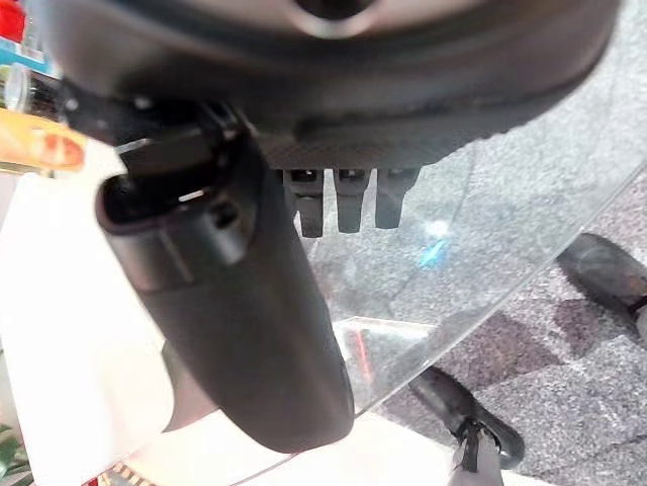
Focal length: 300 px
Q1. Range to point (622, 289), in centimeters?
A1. About 43.3 cm from the camera.

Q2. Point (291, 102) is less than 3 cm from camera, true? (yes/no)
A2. No.

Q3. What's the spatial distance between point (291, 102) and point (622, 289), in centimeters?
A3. Around 58.3 cm.

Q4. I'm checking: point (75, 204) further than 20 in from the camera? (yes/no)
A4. No.

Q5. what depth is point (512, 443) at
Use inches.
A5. It's about 19.4 in away.

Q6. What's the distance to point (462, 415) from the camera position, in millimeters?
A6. About 515 mm from the camera.

